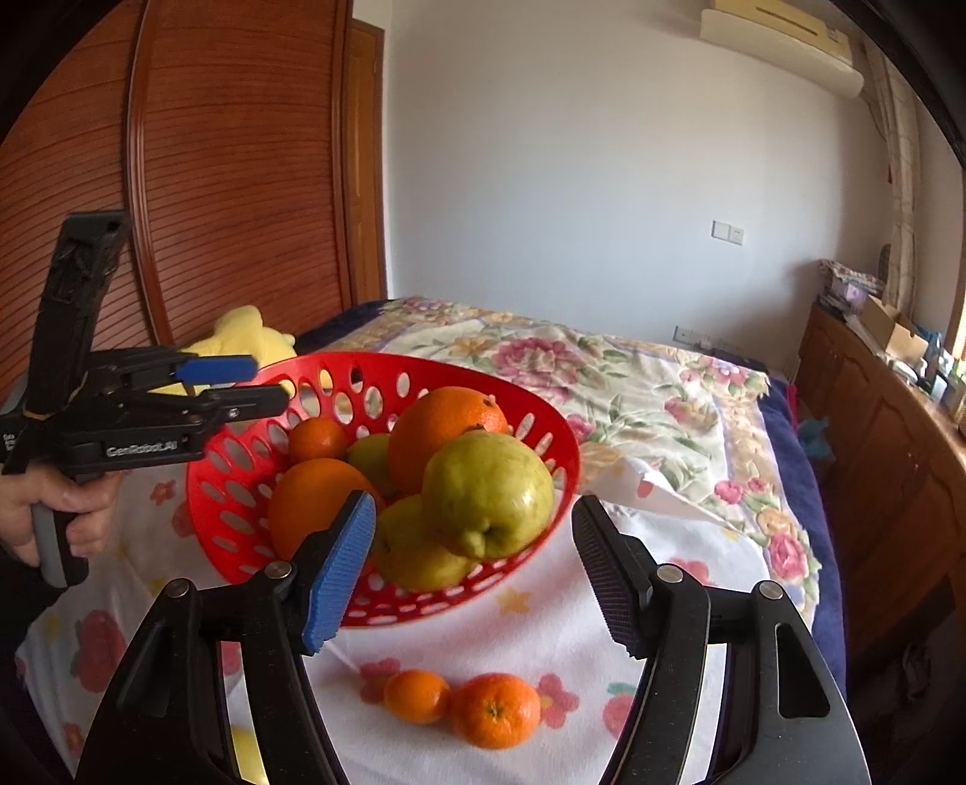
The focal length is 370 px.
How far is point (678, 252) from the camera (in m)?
1.55
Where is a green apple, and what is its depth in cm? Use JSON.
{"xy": [488, 489], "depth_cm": 13.9}
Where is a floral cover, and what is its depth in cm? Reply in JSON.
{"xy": [679, 410], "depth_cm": 87.2}
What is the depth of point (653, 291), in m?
1.71
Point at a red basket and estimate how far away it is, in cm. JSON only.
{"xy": [363, 390], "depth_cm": 31.0}
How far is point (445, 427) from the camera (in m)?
0.22
